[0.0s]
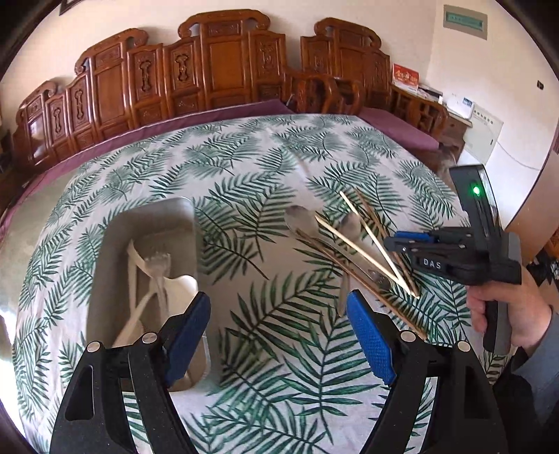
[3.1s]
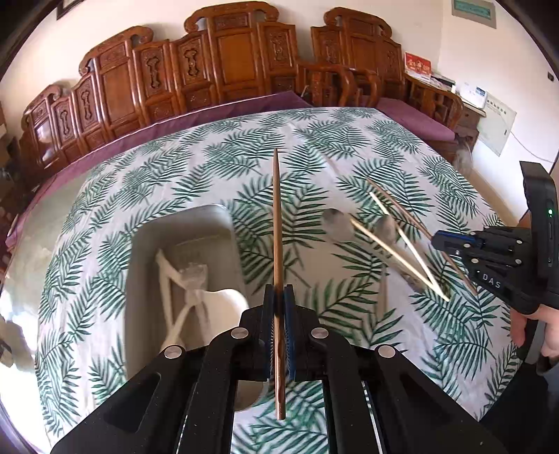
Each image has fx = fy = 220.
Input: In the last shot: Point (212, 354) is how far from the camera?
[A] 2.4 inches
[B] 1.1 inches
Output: [A] 2.4 inches
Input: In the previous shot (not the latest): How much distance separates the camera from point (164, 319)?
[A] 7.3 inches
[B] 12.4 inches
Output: [A] 7.3 inches
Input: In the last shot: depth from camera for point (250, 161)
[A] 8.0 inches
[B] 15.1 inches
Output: [B] 15.1 inches
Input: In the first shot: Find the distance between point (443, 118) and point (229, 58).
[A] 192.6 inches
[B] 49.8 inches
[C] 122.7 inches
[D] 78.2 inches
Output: [B] 49.8 inches
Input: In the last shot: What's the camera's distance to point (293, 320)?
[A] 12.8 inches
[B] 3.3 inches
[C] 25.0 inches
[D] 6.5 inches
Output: [B] 3.3 inches
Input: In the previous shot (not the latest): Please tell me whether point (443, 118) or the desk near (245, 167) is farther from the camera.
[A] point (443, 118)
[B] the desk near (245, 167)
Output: [A] point (443, 118)
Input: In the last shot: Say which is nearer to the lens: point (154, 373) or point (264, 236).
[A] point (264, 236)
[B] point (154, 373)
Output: [B] point (154, 373)
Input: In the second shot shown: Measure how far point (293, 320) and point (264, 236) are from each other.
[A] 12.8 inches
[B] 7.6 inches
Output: [B] 7.6 inches
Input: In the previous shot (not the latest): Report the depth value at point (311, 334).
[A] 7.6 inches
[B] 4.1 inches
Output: [A] 7.6 inches
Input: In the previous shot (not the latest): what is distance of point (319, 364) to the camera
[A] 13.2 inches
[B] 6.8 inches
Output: [B] 6.8 inches
